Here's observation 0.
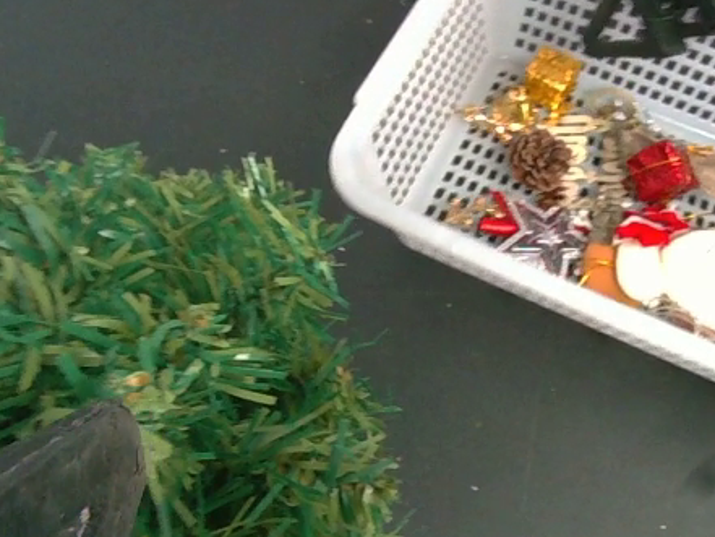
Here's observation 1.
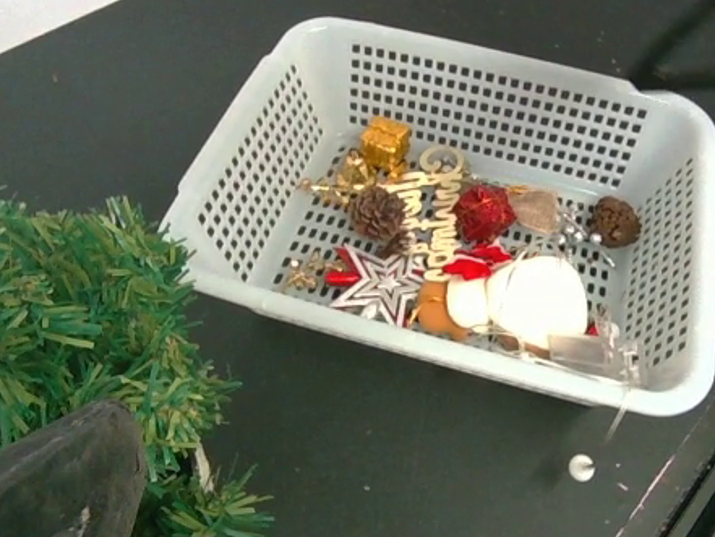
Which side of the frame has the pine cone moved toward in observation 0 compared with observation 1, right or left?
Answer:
Right
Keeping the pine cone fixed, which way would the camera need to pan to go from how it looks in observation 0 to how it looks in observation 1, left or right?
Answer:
Right
